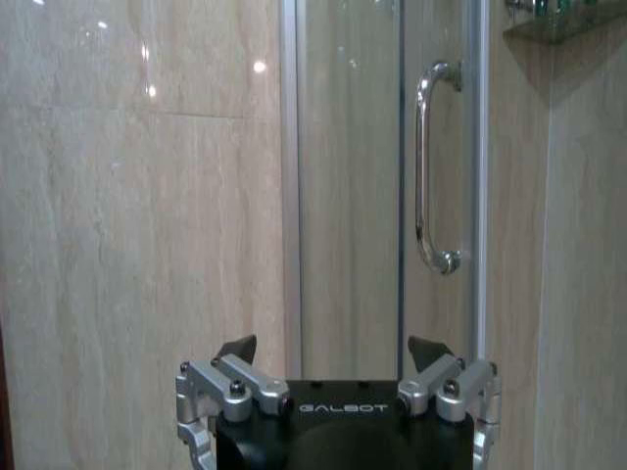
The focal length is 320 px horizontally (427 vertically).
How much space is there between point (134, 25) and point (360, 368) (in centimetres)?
72.0

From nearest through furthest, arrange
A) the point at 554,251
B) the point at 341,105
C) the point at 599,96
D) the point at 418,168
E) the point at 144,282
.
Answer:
the point at 418,168
the point at 144,282
the point at 341,105
the point at 599,96
the point at 554,251

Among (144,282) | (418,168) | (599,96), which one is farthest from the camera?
(599,96)

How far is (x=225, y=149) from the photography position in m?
0.647

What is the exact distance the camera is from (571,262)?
3.041 feet

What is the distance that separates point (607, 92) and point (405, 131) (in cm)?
86.0

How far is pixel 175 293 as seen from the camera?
24.81 inches

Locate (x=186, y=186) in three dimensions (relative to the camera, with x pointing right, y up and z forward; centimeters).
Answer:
(-26.0, 7.9, 62.5)

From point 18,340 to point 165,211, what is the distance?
0.288 meters

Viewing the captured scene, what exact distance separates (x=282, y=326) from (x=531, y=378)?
0.837m

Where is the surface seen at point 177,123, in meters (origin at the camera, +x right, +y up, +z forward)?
(-0.272, 0.168, 0.613)

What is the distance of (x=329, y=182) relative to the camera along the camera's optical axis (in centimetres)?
71.7

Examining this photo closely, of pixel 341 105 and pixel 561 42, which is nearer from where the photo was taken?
pixel 341 105

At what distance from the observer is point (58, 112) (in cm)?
54.6

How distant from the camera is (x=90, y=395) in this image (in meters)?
0.591

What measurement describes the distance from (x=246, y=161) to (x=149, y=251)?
23.0 centimetres

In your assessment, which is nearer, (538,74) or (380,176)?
(380,176)

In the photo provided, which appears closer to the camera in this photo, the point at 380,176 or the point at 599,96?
the point at 380,176

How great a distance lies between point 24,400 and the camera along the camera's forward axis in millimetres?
556

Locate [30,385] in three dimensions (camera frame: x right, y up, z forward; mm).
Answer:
(-508, -192, 558)

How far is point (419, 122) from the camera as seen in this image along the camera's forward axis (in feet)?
1.022

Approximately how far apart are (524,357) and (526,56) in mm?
685

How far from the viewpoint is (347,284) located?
75.2cm
